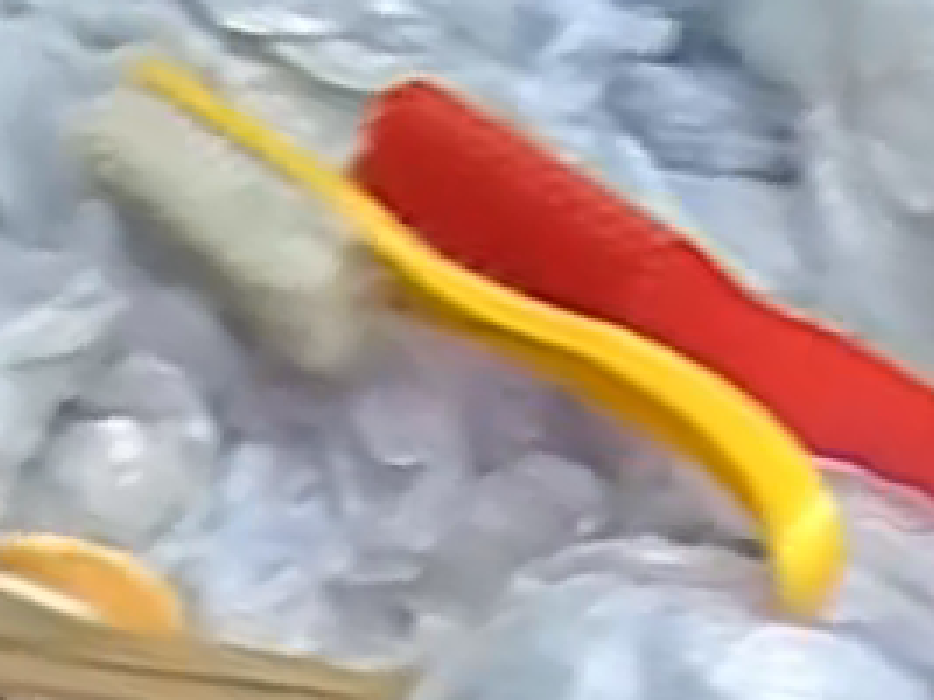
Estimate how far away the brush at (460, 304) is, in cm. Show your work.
Edge pixels: (147, 53), (828, 592)
Real size across the view ≈ 19.5 cm
Size in the image = sqrt((828 - 147)^2 + (592 - 53)^2) = 868 px
Focal length ≈ 2180 px
Depth = focal length * real size / size in the image = 2180 * 19.5 / 868 = 49.0 cm
